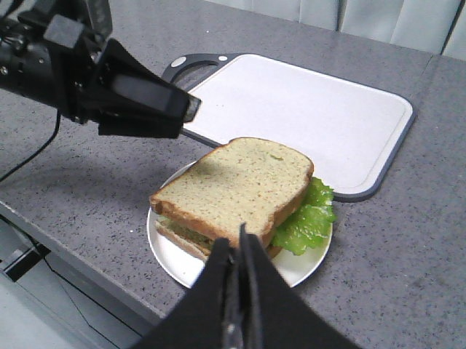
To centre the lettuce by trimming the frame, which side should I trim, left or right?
Left.
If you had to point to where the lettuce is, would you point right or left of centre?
Right.
